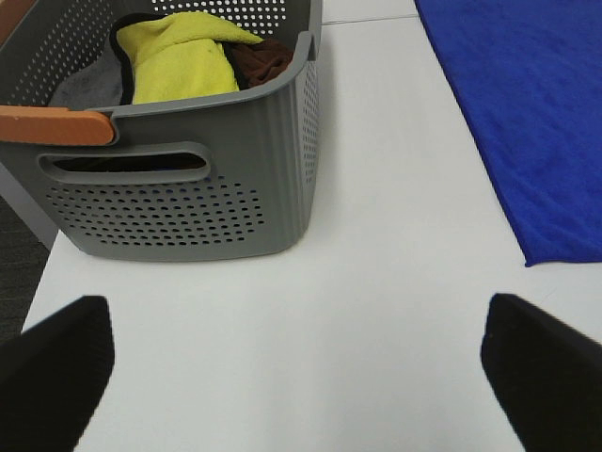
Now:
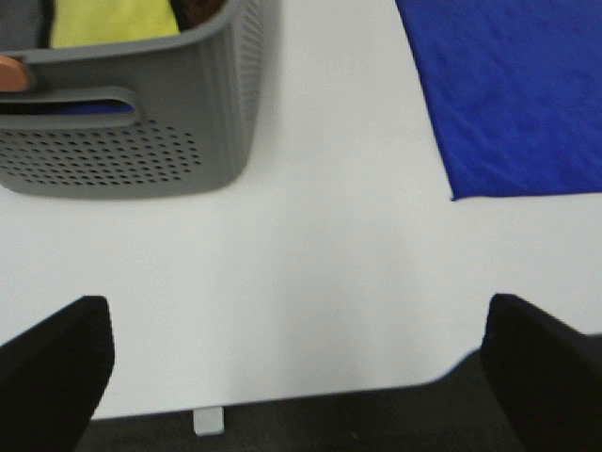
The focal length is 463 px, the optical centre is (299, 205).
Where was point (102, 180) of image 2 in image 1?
[171, 240]
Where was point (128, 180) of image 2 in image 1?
[196, 240]
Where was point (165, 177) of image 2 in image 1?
[230, 237]
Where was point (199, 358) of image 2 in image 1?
[257, 425]
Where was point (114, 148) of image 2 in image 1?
[185, 205]
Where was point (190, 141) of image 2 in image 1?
[255, 199]
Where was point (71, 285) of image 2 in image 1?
[132, 344]
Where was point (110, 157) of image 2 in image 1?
[181, 215]
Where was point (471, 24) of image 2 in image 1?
[526, 96]
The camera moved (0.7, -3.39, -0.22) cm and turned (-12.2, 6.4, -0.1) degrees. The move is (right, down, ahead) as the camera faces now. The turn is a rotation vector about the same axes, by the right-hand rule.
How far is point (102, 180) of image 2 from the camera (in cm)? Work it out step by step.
Same point in image 1: (171, 240)
Lens distortion: small
With the camera's turn undone = (171, 240) rotated by (12.2, -6.4, 0.1) degrees = (112, 140)
Disparity in y = 140 - 180 = -40 px
Pixels from centre = 140 - 205 = -65 px
Depth = (focal length * move down - pixels from centre * move ahead) / disparity = (463 * (-3.39) - (-65) * (-0.22)) / (-40) = (-1569.57 - 14.3) / (-40) = -1583.87 / (-40) = 39.6 cm
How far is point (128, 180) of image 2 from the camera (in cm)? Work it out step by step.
Same point in image 1: (196, 240)
Lens distortion: small
With the camera's turn undone = (196, 240) rotated by (12.2, -6.4, 0.1) degrees = (139, 140)
Disparity in y = 140 - 180 = -40 px
Pixels from centre = 140 - 205 = -65 px
Depth = (focal length * move down - pixels from centre * move ahead) / disparity = (463 * (-3.39) - (-65) * (-0.22)) / (-40) = (-1569.57 - 14.3) / (-40) = -1583.87 / (-40) = 39.6 cm
